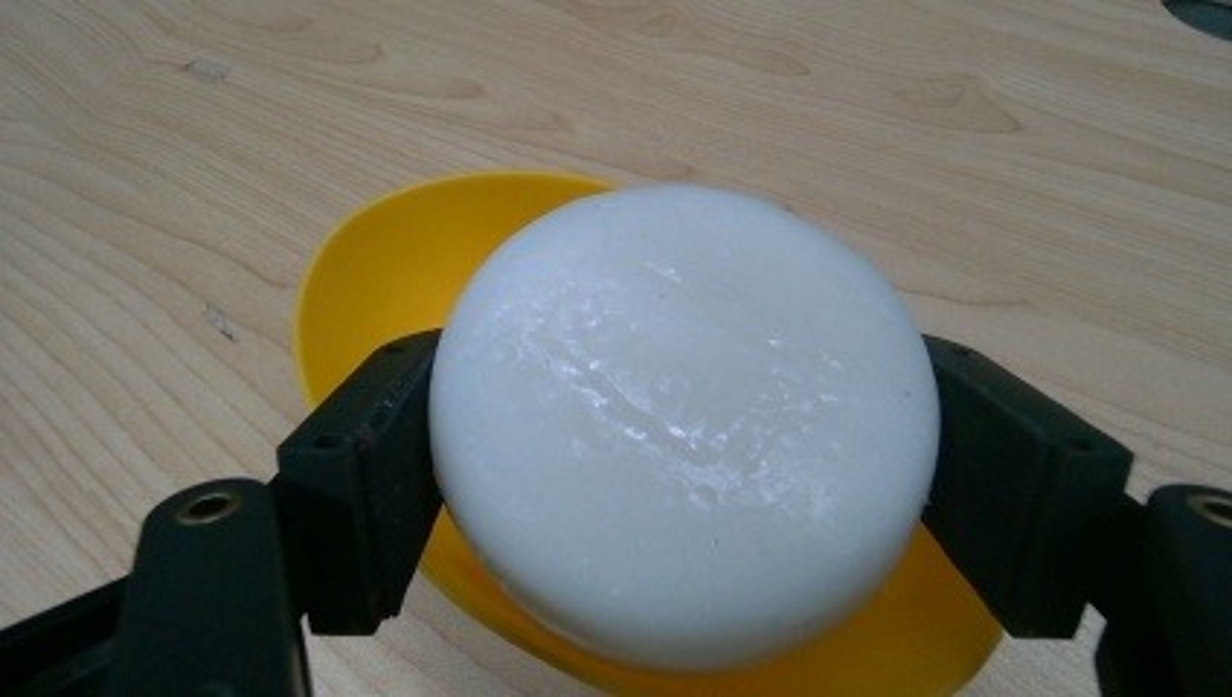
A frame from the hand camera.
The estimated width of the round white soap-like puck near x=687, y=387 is 60 millimeters.
